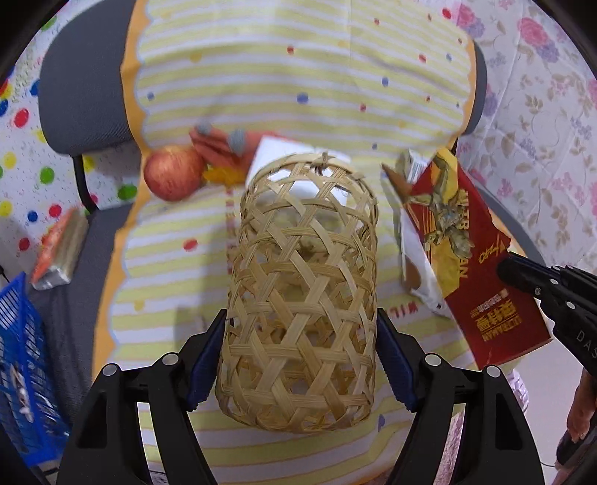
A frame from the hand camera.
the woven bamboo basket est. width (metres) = 0.066
